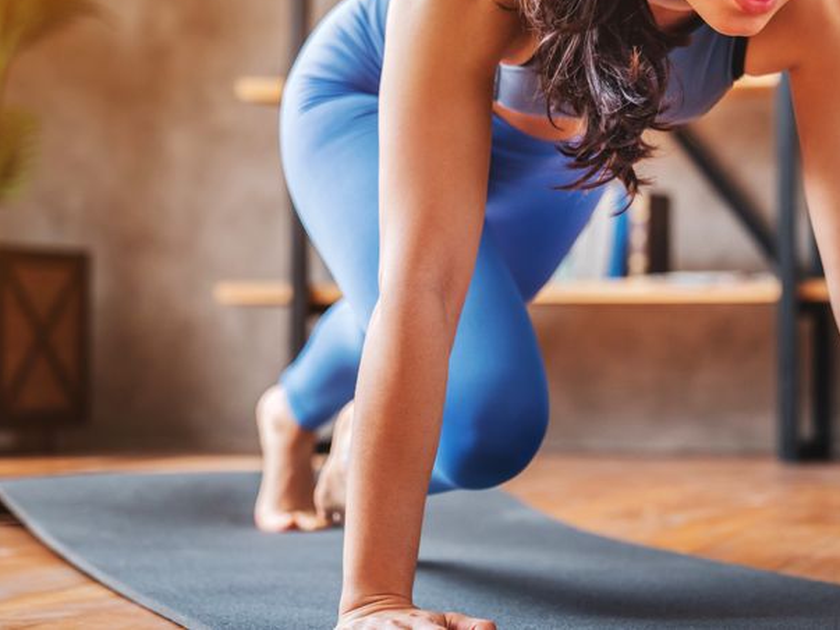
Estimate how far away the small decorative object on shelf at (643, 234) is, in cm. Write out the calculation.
Edge pixels: (649, 192), (649, 274)
Physical size ~ 17.5 cm
Size in pixels = 274 - 192 = 82 px
Focal length ~ 1720 px
Depth = focal length * physical size / size in pixels = 1720 * 17.5 / 82 = 367.1 cm
